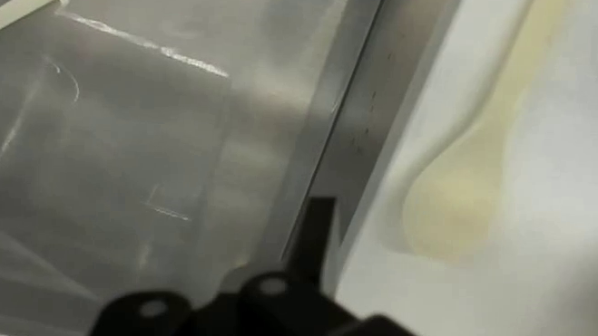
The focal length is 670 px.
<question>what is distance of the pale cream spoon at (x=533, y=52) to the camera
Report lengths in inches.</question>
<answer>8.6 in.</answer>
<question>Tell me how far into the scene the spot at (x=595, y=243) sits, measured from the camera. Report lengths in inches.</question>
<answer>9.9 in.</answer>
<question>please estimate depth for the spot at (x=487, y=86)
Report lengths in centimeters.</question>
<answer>22.3 cm.</answer>
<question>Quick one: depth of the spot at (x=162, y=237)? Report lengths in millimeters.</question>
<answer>461 mm.</answer>
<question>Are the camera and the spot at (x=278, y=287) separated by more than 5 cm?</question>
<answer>Yes.</answer>
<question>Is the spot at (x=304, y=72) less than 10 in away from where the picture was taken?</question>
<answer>No.</answer>
